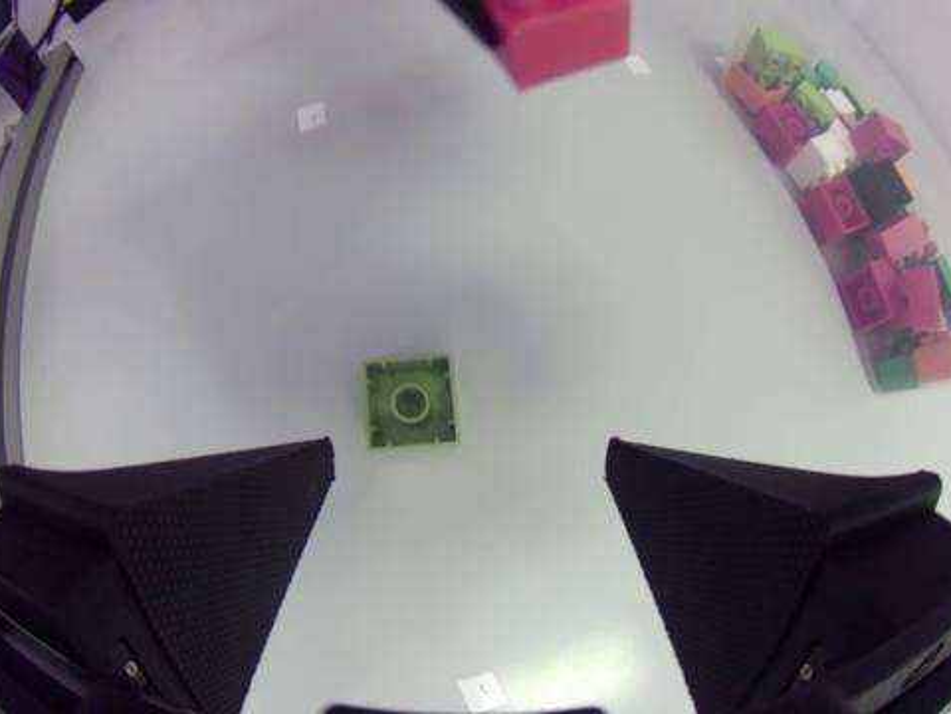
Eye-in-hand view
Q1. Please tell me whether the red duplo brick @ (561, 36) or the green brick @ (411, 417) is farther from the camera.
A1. the green brick

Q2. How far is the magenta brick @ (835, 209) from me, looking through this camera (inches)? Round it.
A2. 7 inches

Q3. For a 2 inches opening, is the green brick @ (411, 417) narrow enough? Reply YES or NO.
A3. YES

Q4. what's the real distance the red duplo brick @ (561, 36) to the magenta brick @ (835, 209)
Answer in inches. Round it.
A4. 8 inches

